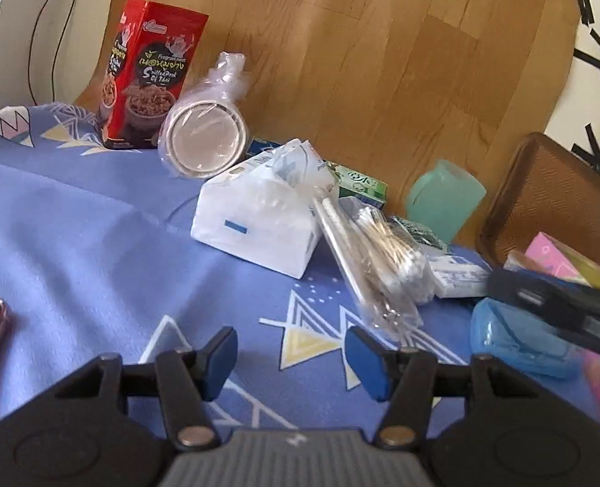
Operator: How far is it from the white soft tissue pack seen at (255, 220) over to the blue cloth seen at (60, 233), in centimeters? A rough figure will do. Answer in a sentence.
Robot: The segment joining the white soft tissue pack seen at (255, 220) and the blue cloth seen at (60, 233) has a length of 14 cm.
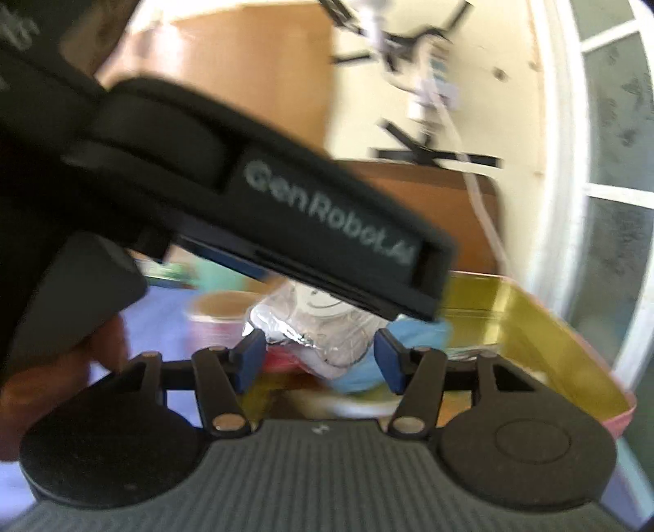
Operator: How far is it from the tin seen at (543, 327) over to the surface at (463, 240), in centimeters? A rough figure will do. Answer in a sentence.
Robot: The segment joining the tin seen at (543, 327) and the surface at (463, 240) has a length of 23 cm.
